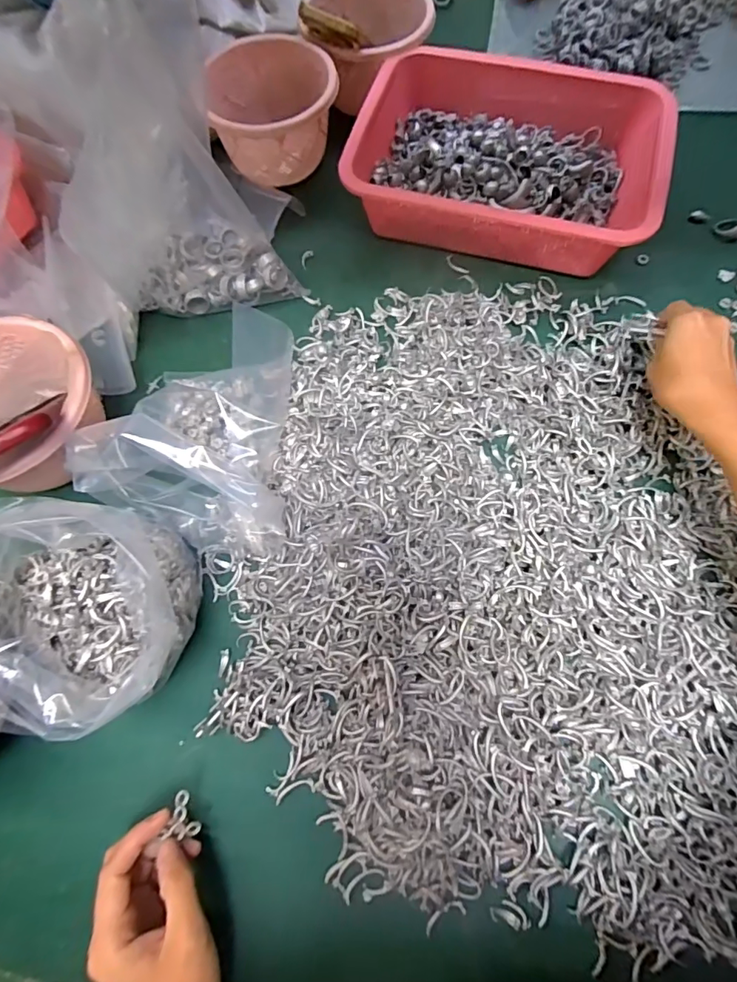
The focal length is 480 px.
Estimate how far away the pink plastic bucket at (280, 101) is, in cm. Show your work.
Edge pixels: (273, 33), (273, 188)
Real size ≈ 17.2 cm
Size in the image = 188 − 33 = 155 px
Distance = focal length × real size / size in the image = 480 × 17.2 / 155 = 53.3 cm
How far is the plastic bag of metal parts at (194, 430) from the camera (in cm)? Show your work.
Edge pixels: (237, 306), (237, 555)
Real size ≈ 20.1 cm
Size in the image = 555 − 306 = 249 px
Distance = focal length × real size / size in the image = 480 × 20.1 / 249 = 38.7 cm
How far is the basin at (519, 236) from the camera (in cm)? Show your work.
Edge pixels: (347, 138), (668, 191)
Real size ≈ 34.7 cm
Size in the image = √((668 − 347)² + (191 − 138)²) = 325 px
Distance = focal length × real size / size in the image = 480 × 34.7 / 325 = 51.2 cm
